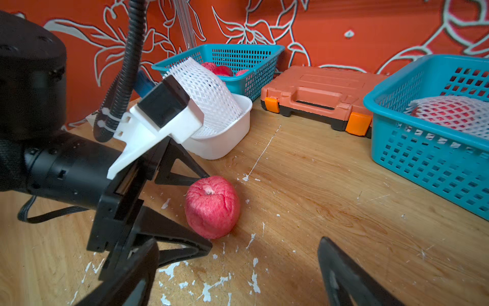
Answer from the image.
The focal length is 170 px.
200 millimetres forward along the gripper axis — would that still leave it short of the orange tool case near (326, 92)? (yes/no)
Yes.
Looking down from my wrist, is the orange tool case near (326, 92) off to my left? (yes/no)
No.
